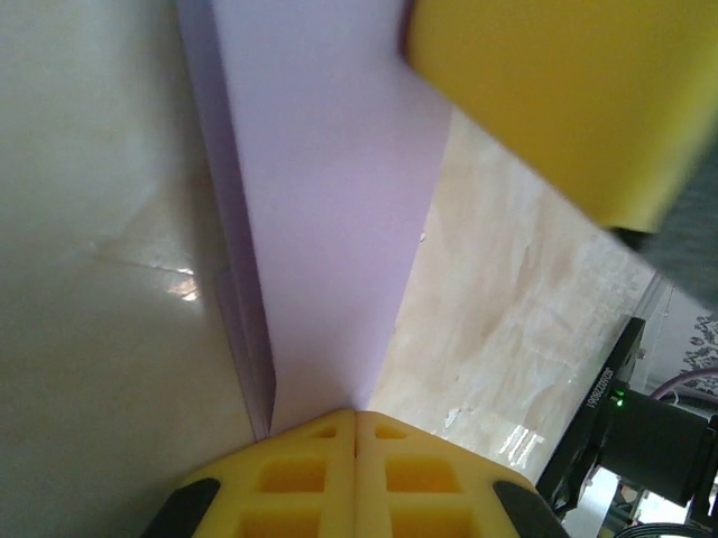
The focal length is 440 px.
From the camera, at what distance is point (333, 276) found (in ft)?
0.25

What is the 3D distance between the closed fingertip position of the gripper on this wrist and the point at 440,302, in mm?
39

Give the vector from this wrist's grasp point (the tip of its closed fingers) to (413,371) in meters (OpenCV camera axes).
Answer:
(0.015, -0.009, 0.018)

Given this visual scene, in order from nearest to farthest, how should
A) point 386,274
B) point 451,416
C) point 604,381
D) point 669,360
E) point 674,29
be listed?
1. point 674,29
2. point 386,274
3. point 451,416
4. point 604,381
5. point 669,360

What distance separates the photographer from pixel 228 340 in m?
0.07

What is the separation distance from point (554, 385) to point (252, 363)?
204 millimetres

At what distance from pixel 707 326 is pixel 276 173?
2.206 feet

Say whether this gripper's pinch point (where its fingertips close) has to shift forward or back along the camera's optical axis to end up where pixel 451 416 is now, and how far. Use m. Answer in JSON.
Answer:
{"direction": "forward", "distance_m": 0.044}

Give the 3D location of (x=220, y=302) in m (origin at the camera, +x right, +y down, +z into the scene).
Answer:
(-0.019, 0.004, 0.063)

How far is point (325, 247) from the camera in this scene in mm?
72

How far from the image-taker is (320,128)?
63 mm

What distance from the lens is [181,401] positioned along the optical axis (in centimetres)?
6.3

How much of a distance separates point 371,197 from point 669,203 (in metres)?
0.04

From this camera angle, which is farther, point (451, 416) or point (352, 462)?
point (451, 416)

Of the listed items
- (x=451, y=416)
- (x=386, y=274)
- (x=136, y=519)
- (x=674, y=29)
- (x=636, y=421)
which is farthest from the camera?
(x=636, y=421)

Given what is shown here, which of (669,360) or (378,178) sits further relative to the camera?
(669,360)

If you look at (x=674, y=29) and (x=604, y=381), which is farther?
(x=604, y=381)

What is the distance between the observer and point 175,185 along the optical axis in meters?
0.05

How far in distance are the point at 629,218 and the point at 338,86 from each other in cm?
4.1

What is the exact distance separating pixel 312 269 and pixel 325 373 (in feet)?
0.07

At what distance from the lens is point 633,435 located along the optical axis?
11.86 inches

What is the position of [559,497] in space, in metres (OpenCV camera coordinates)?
(0.139, 0.150, 0.292)

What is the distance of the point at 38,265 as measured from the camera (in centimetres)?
4.6

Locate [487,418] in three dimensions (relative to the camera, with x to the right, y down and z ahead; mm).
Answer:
(51, 54, 164)

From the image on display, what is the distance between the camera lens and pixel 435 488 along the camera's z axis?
7.3 centimetres

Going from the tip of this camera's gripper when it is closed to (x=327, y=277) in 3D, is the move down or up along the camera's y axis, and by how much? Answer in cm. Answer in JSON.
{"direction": "up", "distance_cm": 3.3}
